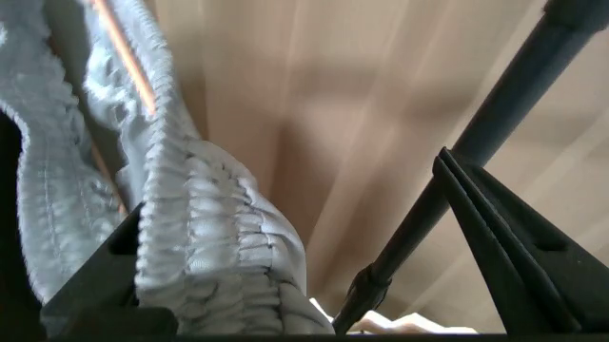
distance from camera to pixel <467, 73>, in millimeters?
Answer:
about 413mm
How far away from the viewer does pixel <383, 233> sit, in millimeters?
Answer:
about 718mm
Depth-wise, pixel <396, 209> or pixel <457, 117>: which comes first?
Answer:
pixel <457, 117>
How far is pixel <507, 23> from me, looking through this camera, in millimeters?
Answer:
about 363mm
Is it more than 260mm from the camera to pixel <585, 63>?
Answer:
yes
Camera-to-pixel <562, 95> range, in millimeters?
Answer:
about 443mm
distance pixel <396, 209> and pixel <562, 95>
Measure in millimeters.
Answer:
about 333mm
